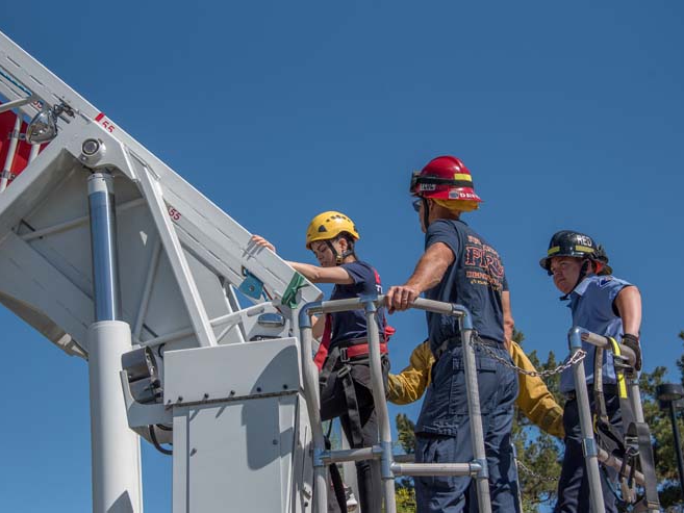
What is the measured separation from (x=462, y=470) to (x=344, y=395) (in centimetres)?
113

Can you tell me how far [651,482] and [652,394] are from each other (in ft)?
72.6

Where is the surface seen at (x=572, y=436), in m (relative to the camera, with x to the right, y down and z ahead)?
(1.31, 1.03, 6.00)

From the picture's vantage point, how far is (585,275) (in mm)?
6769

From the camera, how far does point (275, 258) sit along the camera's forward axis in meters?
6.62

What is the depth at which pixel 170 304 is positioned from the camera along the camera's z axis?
6.83 meters

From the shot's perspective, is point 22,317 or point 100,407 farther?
point 22,317

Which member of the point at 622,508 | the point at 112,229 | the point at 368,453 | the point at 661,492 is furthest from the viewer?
the point at 661,492

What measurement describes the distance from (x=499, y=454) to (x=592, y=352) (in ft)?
4.08

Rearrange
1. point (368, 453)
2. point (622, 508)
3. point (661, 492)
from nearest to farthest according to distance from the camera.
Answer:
point (368, 453), point (622, 508), point (661, 492)

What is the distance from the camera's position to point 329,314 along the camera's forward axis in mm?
6230

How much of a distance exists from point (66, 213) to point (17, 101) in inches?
35.3

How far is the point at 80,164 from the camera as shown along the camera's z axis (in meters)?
7.02

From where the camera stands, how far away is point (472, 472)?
4.79 m

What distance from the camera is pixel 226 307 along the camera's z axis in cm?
697

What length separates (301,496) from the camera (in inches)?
198

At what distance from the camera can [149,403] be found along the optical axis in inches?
217

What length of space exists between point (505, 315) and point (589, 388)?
2.41ft

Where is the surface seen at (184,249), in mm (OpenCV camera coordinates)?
(-1064, -49, 7088)

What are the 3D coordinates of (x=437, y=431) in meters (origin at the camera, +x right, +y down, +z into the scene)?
(0.46, 0.85, 5.08)

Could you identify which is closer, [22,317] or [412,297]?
[412,297]

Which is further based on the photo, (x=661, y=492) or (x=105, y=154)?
(x=661, y=492)

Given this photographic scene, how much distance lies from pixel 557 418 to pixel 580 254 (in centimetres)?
134
